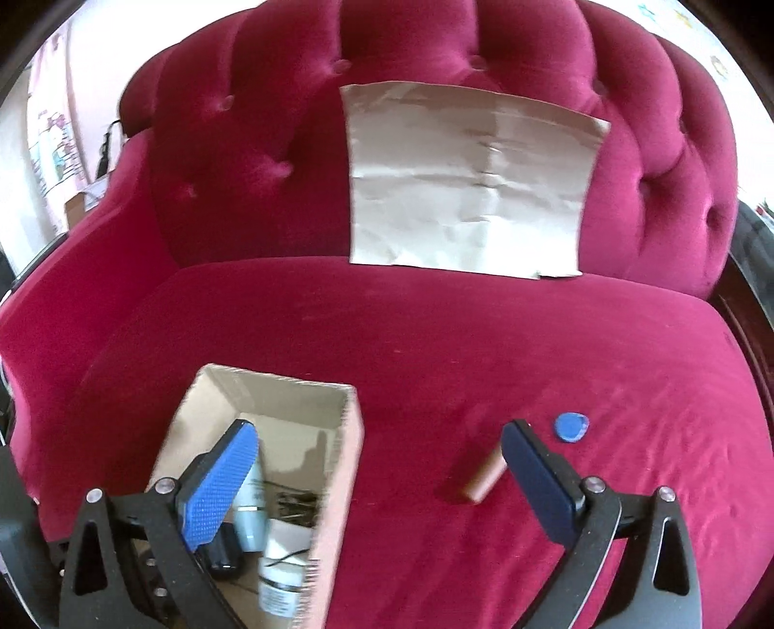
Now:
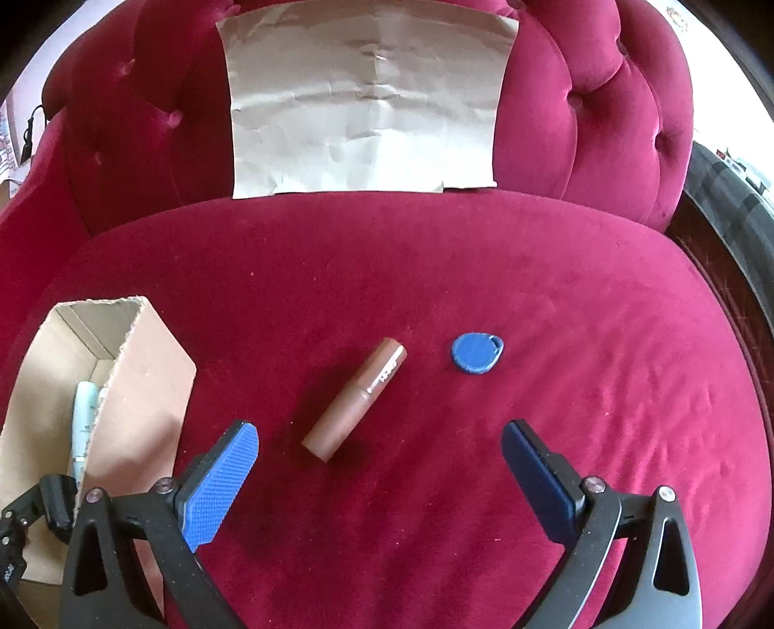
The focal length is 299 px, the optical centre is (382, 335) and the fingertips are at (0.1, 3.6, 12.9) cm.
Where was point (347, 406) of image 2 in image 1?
[494, 467]
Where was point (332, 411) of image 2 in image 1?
[482, 471]
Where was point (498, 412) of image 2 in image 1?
[582, 469]
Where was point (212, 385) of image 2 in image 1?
[379, 443]
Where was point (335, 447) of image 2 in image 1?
[485, 495]
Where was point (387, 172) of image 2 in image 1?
[494, 256]
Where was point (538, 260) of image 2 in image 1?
[611, 347]
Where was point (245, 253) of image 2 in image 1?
[384, 326]
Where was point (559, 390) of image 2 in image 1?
[620, 453]
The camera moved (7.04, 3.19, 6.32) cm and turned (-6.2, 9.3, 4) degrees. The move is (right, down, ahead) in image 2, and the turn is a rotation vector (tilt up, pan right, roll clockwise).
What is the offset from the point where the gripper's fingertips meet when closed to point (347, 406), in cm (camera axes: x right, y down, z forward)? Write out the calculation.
In image 1: (494, 467)
Lens distortion: too large to triangulate
Depth ≈ 14.3 cm
Right of the camera = (x - centre x) · depth / focal length = (347 - 382) · 14.3 / 299 = -1.7 cm
Down from the camera = (y - centre y) · depth / focal length = (406 - 335) · 14.3 / 299 = 3.4 cm
From the fingertips = (right, down, depth) - fingertips = (-1.7, 3.4, 14.3) - (0.1, 3.6, 12.9) = (-1.8, -0.2, 1.4) cm
Between the fingers? maybe
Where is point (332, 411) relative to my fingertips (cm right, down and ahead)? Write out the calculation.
In image 1: (482, 471)
Lens distortion: too large to triangulate
Depth ≈ 14.1 cm
Right of the camera ≈ -2.5 cm
Down from the camera ≈ 3.7 cm
From the fingertips = (right, down, depth) - fingertips = (-2.5, 3.7, 14.1) - (0.1, 3.6, 12.9) = (-2.6, 0.1, 1.2) cm
Between the fingers? maybe
